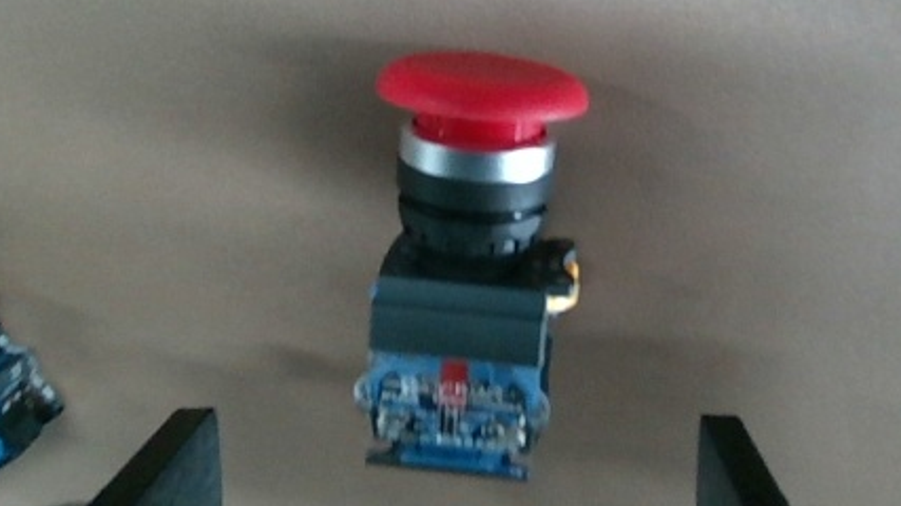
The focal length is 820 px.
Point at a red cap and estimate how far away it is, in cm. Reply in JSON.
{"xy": [480, 102], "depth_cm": 14.2}
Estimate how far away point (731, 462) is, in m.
0.128
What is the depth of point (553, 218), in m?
0.176
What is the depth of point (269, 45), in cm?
17.1
